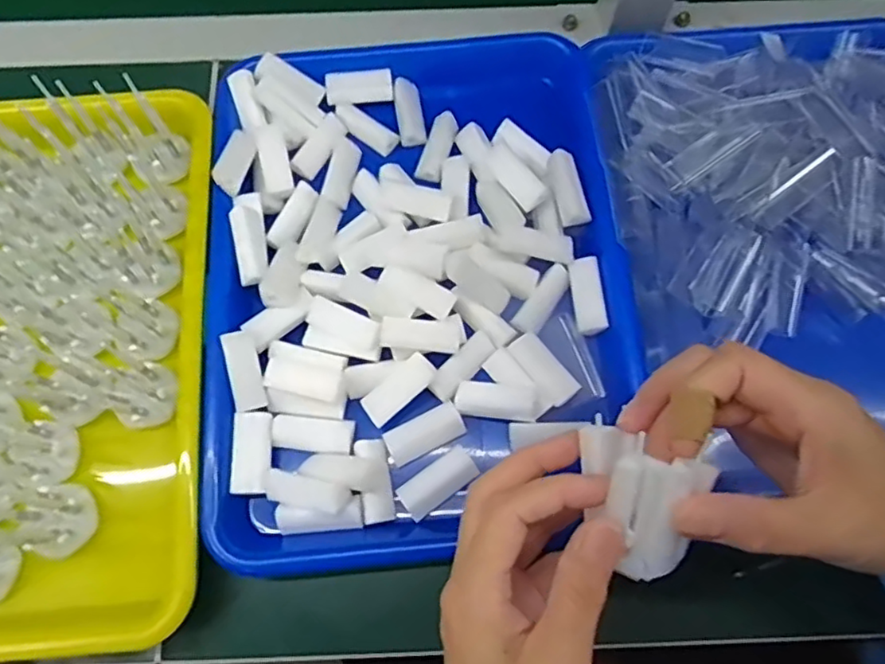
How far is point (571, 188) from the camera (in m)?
0.39
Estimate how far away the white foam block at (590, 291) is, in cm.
37.9
